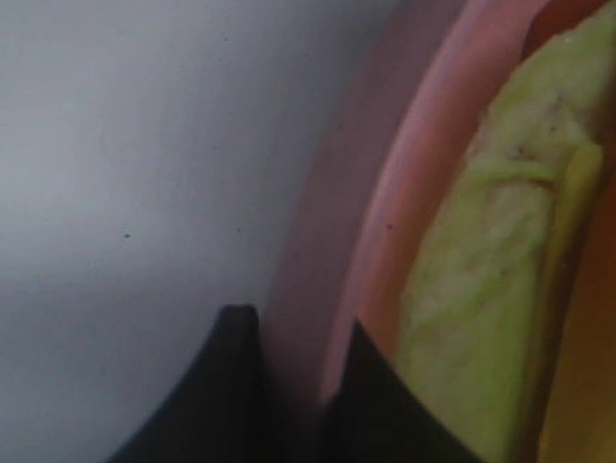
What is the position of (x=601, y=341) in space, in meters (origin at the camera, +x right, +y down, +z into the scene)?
(0.048, 0.018, 0.121)

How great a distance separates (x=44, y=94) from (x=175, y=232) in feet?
0.20

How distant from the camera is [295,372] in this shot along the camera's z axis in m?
0.09

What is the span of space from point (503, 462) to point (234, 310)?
0.06 m

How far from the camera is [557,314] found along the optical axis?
127 millimetres

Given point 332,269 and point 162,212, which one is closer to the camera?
point 332,269

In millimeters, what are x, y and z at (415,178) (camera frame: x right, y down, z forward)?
(19, -10, 127)

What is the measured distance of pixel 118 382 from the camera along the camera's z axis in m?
0.23

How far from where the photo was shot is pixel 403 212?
0.13 m

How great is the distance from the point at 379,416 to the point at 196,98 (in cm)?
15.3

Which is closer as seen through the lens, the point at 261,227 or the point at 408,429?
the point at 408,429

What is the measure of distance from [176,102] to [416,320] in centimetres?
11.9

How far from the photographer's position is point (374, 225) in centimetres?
8.9

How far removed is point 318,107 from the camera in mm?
245

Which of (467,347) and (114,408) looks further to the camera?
(114,408)

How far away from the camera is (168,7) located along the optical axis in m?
0.20

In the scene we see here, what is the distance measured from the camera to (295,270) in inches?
3.88
